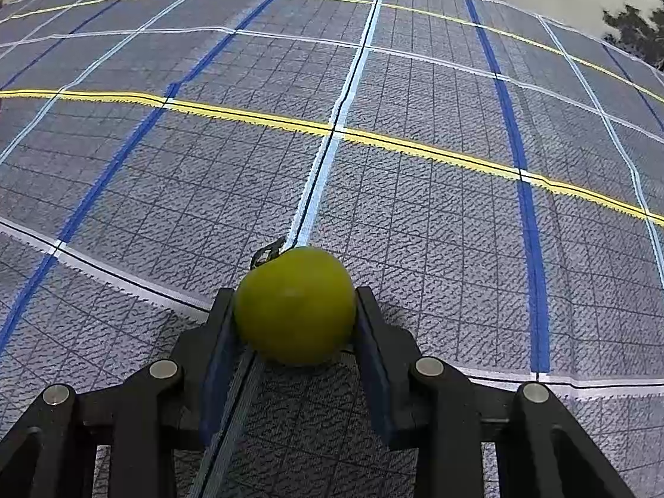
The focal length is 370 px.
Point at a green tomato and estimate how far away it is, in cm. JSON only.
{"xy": [295, 306], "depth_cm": 9.8}
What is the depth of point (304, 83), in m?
0.221
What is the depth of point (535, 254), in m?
0.137
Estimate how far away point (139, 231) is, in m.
0.152
